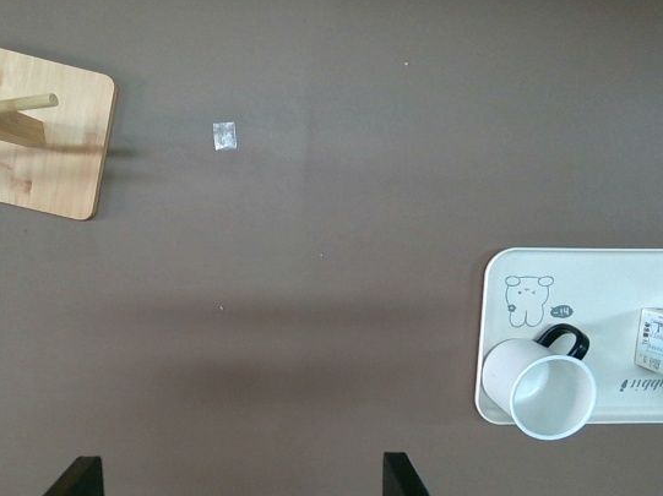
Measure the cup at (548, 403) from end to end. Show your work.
Actual size ≈ 11.0 cm
Opposite edges: (528, 340), (559, 438)
Apparent size = √((559 − 528)² + (438 − 340)²) = 103 px
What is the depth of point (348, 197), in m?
0.547
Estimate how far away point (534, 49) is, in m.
0.528
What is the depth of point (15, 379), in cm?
56.6
